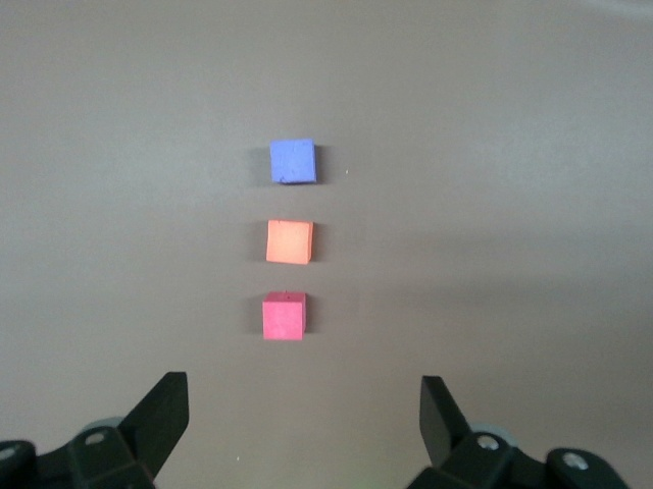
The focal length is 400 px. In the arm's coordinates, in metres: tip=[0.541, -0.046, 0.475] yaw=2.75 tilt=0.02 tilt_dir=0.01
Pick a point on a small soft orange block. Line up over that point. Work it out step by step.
Small soft orange block: at (289, 236)
Spot straight below the gripper: (329, 258)
Offset right in the image ≈ -0.058 m
Offset up in the image ≈ 0.041 m
Image right, in the arm's axes = (cos(yaw), sin(yaw)) = (cos(2.75), sin(2.75)) = (-0.924, 0.382)
Image up, in the arm's axes = (-sin(yaw), cos(yaw)) = (-0.382, -0.924)
Move = offset right * image right + offset up * image up = -0.058 * (-0.924, 0.382) + 0.041 * (-0.382, -0.924) = (0.038, -0.060) m
Goal = tip + move = (0.541, -0.046) + (0.038, -0.060) = (0.579, -0.106) m
Distance to move = sqrt(0.038^2 + (-0.060)^2) = 0.071 m
Lined up before the move (within 0.02 m)? 0.071 >= 0.02, so no
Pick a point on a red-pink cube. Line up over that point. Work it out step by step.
Red-pink cube: at (284, 308)
Spot straight below the gripper: (329, 258)
Offset right in the image ≈ -0.069 m
Offset up in the image ≈ -0.067 m
Image right, in the arm's axes = (cos(yaw), sin(yaw)) = (cos(2.75), sin(2.75)) = (-0.924, 0.382)
Image up, in the arm's axes = (-sin(yaw), cos(yaw)) = (-0.382, -0.924)
Move = offset right * image right + offset up * image up = -0.069 * (-0.924, 0.382) + (-0.067) * (-0.382, -0.924) = (0.089, 0.036) m
Goal = tip + move = (0.541, -0.046) + (0.089, 0.036) = (0.630, -0.010) m
Distance to move = sqrt(0.089^2 + 0.036^2) = 0.096 m
Lined up before the move (within 0.02 m)? 0.096 >= 0.02, so no
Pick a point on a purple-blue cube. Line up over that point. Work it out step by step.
Purple-blue cube: at (293, 155)
Spot straight below the gripper: (329, 258)
Offset right in the image ≈ -0.047 m
Offset up in the image ≈ 0.158 m
Image right, in the arm's axes = (cos(yaw), sin(yaw)) = (cos(2.75), sin(2.75)) = (-0.924, 0.382)
Image up, in the arm's axes = (-sin(yaw), cos(yaw)) = (-0.382, -0.924)
Move = offset right * image right + offset up * image up = -0.047 * (-0.924, 0.382) + 0.158 * (-0.382, -0.924) = (-0.017, -0.164) m
Goal = tip + move = (0.541, -0.046) + (-0.017, -0.164) = (0.524, -0.210) m
Distance to move = sqrt((-0.017)^2 + (-0.164)^2) = 0.165 m
Lined up before the move (within 0.02 m)? 0.165 >= 0.02, so no
